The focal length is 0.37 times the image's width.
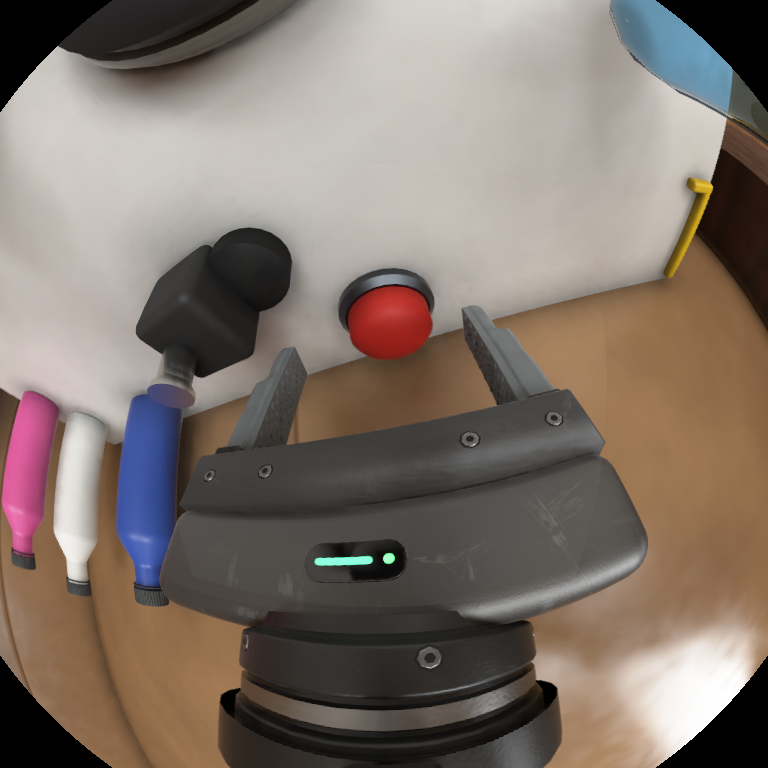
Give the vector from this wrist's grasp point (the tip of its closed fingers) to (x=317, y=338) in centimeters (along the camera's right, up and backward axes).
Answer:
(-4.6, 1.1, -5.2)

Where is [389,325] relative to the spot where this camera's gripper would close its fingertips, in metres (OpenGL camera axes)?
(0.005, 0.009, -0.004)

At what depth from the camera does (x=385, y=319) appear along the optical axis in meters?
0.152

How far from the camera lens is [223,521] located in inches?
2.14

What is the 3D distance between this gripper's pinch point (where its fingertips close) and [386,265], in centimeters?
4.6

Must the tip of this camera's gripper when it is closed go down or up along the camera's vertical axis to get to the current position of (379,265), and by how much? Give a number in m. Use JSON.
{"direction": "up", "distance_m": 0.045}

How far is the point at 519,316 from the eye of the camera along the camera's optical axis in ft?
0.679

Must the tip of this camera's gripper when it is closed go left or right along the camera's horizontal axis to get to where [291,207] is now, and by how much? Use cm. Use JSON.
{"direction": "left", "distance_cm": 4.1}

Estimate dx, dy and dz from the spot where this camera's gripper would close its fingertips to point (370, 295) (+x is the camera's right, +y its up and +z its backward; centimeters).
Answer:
(-0.5, 2.8, -0.6)

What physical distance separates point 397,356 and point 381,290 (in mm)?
45

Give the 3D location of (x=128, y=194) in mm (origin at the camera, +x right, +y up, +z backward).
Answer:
(-122, 91, -73)

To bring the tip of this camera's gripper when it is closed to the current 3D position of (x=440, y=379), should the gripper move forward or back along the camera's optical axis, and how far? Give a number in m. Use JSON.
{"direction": "forward", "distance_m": 0.054}

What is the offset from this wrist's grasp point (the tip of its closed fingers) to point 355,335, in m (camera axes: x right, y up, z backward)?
(-0.014, 0.006, -0.014)

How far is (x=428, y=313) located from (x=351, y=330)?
4.6cm

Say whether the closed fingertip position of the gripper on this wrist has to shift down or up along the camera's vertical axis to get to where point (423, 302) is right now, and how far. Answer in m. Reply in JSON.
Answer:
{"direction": "up", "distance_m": 0.026}

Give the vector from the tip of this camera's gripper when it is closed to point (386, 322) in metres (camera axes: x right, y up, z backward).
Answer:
(0.004, 0.011, -0.002)

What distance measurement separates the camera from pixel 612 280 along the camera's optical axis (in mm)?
179

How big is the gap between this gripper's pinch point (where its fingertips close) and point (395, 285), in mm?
35

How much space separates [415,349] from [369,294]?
47 mm

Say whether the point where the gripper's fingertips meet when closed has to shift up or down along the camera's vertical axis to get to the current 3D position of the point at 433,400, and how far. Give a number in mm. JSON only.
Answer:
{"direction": "down", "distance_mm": 35}
